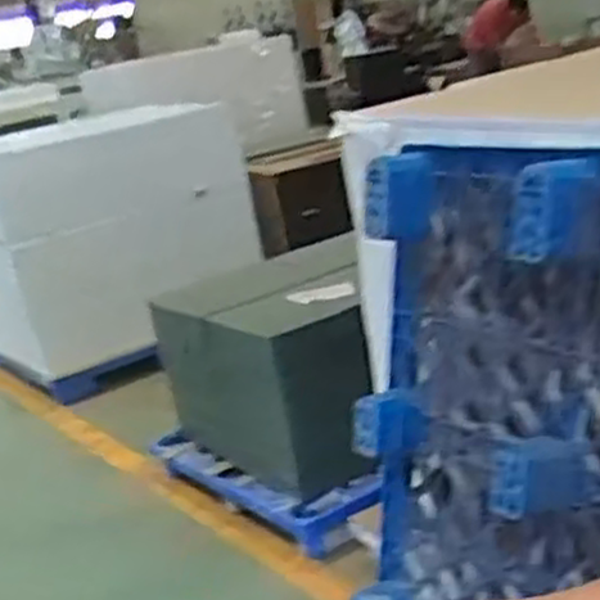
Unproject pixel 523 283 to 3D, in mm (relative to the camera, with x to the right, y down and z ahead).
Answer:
(408, -31, 1755)

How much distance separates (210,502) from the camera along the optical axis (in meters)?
2.839

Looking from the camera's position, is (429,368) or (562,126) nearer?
(562,126)

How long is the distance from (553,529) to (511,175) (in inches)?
25.63

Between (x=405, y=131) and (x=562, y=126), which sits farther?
(x=405, y=131)

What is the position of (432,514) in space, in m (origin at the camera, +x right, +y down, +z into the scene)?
(0.279, 0.451, 1.993)

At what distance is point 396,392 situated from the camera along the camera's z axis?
2.027 m

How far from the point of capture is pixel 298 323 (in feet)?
8.519

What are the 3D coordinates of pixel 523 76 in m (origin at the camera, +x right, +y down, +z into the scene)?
(0.539, -0.534, 2.368)

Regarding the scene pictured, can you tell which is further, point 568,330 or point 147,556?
point 147,556

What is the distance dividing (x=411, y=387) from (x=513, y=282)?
1.220 feet

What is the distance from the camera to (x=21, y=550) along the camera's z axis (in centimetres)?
254.2

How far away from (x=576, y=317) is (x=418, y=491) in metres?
0.532

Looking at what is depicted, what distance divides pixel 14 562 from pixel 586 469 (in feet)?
5.053

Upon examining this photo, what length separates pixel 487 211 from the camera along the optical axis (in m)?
1.844

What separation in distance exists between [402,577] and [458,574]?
178 mm

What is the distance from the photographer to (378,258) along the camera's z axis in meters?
2.042

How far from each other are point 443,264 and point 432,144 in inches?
9.12

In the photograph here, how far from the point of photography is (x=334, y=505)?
8.533 feet

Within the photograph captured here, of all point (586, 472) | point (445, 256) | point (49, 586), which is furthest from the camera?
point (49, 586)

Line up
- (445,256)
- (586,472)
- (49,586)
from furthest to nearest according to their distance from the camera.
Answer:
(49,586) → (445,256) → (586,472)

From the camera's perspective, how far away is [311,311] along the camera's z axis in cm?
265.1

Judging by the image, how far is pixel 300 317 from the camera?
2.623 meters
